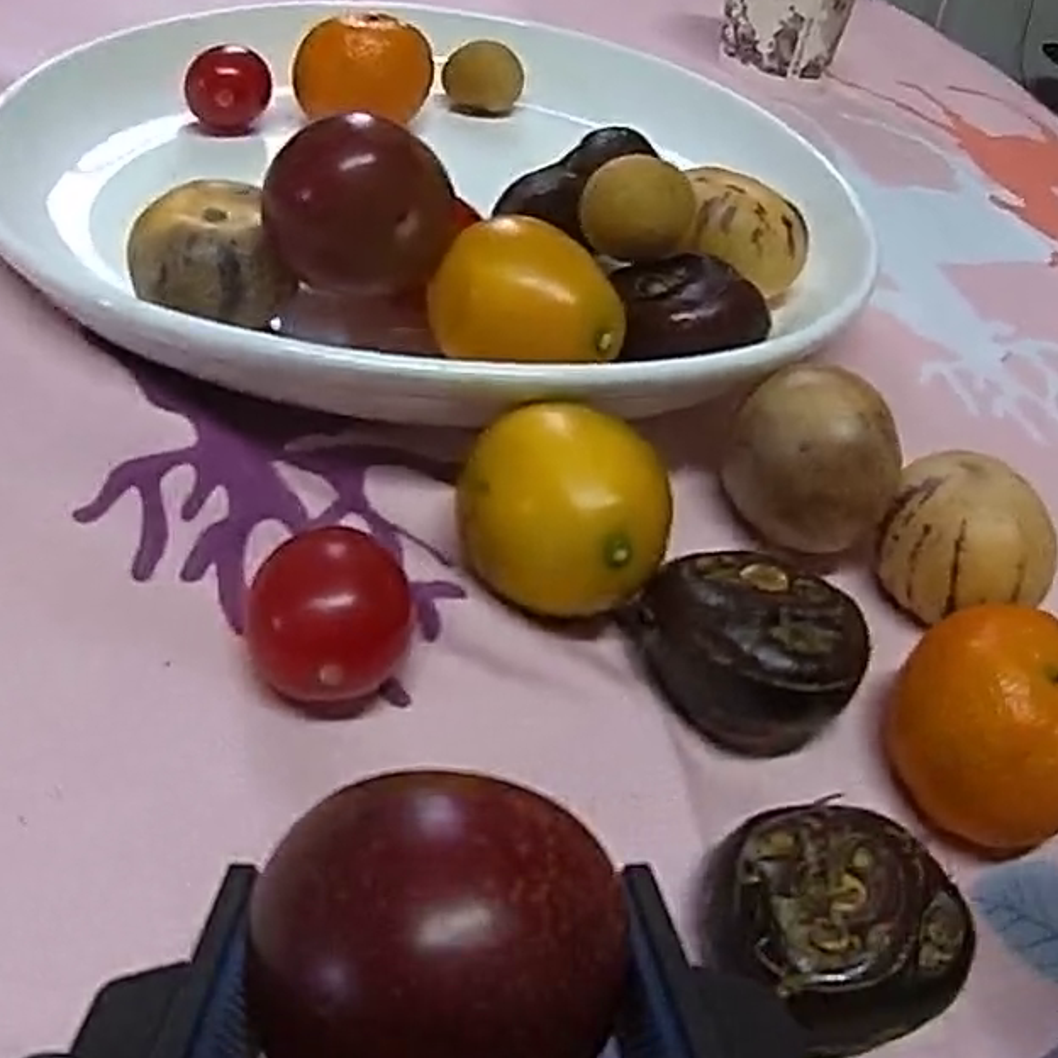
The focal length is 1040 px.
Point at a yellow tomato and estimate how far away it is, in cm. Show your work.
Location: (567, 531)
Edges: (564, 404), (564, 621)
Size in the image = 621 - 404 = 217 px
Physical size ≈ 3.8 cm
Distance = focal length * physical size / size in the image = 1040 * 3.8 / 217 = 18.2 cm
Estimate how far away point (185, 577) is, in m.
0.19
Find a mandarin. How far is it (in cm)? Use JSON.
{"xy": [997, 724], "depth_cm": 15.7}
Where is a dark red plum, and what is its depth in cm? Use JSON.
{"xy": [434, 958], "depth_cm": 8.9}
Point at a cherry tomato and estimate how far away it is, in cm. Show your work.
Location: (328, 619)
Edges: (329, 524), (329, 714)
Size in the image = 714 - 524 = 190 px
Physical size ≈ 3.1 cm
Distance = focal length * physical size / size in the image = 1040 * 3.1 / 190 = 17.0 cm
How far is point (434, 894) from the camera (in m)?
0.09
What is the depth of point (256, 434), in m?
0.21
